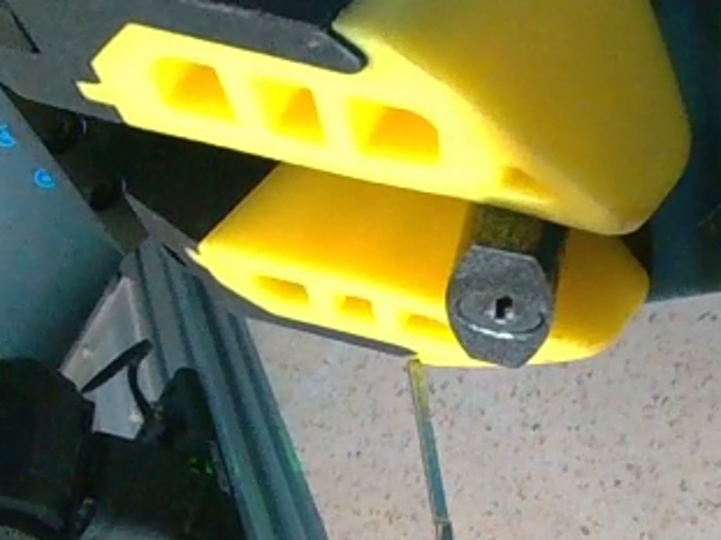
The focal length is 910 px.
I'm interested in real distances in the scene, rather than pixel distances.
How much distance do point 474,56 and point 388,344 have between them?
0.067 m

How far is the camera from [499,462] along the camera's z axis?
344 mm

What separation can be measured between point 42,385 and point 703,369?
32.1 cm

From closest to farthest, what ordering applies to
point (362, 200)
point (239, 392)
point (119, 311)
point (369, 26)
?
point (369, 26)
point (362, 200)
point (239, 392)
point (119, 311)

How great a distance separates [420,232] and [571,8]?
4.5 centimetres

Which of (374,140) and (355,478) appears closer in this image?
(374,140)

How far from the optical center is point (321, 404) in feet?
1.516

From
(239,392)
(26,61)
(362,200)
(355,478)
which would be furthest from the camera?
(239,392)

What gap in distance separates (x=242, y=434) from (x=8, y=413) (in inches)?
4.98

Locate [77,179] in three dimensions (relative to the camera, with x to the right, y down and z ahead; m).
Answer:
(-0.042, -0.014, 0.143)

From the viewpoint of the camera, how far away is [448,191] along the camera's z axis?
10.0 centimetres

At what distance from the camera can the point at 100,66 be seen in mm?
104

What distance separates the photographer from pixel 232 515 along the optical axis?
0.487m

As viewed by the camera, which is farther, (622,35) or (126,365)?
(126,365)

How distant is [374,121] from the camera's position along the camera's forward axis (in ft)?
0.323

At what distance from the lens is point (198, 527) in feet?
1.611

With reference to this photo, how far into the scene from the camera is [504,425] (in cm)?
34.9

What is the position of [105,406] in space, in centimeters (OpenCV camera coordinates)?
(-18.8, 10.3, 69.7)

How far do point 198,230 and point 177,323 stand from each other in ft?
1.720

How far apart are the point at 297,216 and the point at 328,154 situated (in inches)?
1.30

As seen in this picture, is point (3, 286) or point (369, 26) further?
point (3, 286)

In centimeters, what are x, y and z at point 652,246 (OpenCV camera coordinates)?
(4.2, -0.3, 12.6)

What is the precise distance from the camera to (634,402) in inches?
11.87
